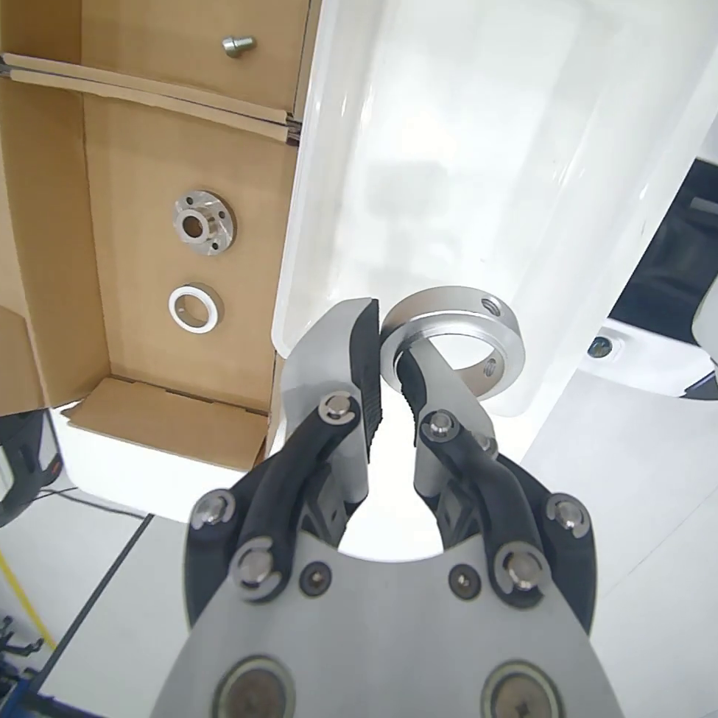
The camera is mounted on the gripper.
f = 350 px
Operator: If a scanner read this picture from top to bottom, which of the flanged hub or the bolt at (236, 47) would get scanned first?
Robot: The bolt
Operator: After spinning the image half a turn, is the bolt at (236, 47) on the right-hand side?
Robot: Yes
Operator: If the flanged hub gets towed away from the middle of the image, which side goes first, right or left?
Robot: Left
